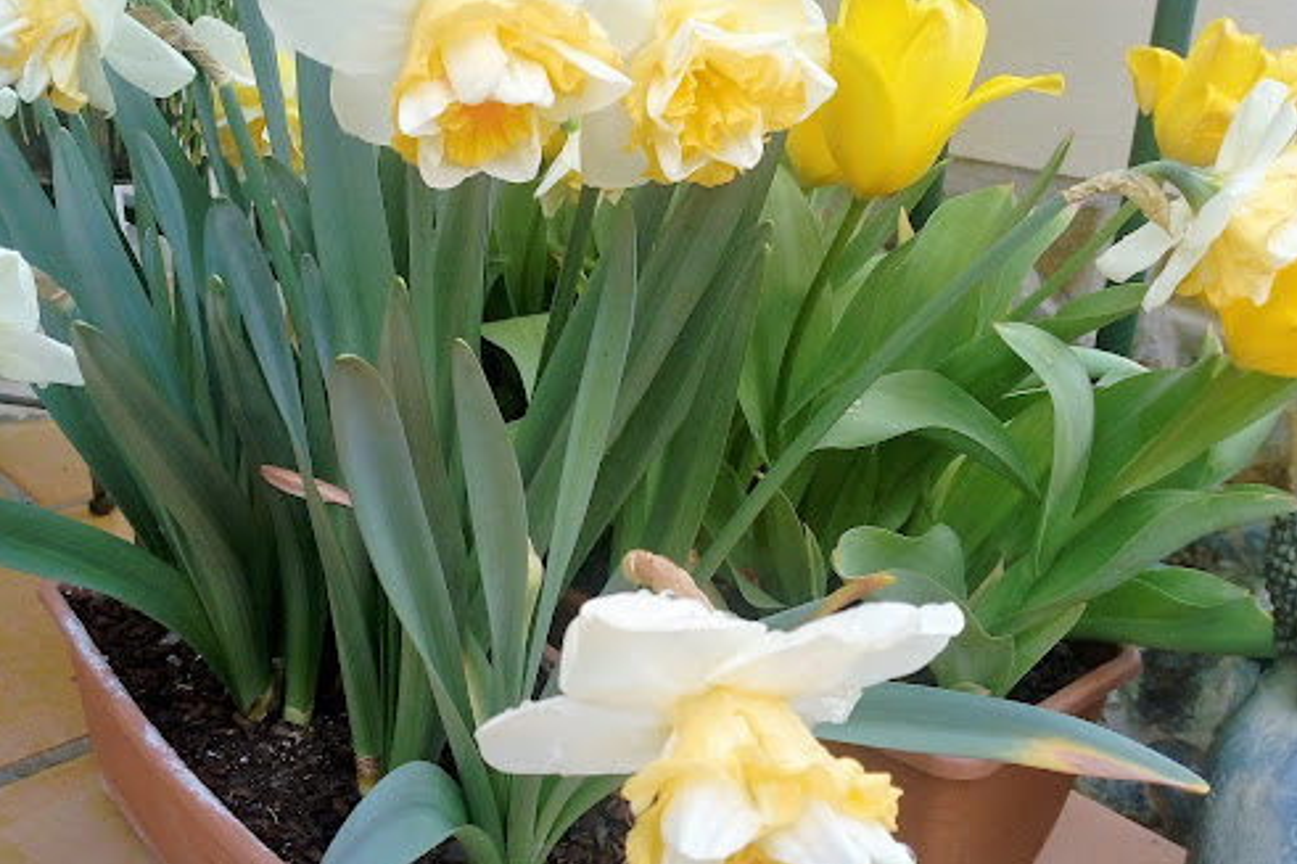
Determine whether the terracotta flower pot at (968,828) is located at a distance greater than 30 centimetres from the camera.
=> Yes
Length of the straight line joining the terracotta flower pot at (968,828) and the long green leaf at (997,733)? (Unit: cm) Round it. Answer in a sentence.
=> The distance of the terracotta flower pot at (968,828) from the long green leaf at (997,733) is about 16 centimetres.
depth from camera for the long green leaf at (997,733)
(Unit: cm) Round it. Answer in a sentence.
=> The long green leaf at (997,733) sits 45 centimetres from the camera.
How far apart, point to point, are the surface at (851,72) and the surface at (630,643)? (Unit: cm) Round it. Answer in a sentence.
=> The 3D distance between the surface at (851,72) and the surface at (630,643) comes to 22 centimetres.
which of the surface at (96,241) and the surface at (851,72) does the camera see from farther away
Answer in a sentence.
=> For the surface at (96,241) versus the surface at (851,72), the deeper object is the surface at (96,241).
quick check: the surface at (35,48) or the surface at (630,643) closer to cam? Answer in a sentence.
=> Out of the surface at (35,48) and the surface at (630,643), closest to the camera is the surface at (630,643).
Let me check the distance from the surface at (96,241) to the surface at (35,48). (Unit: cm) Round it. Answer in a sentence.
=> Between the surface at (96,241) and the surface at (35,48), the distance is 8 centimetres.
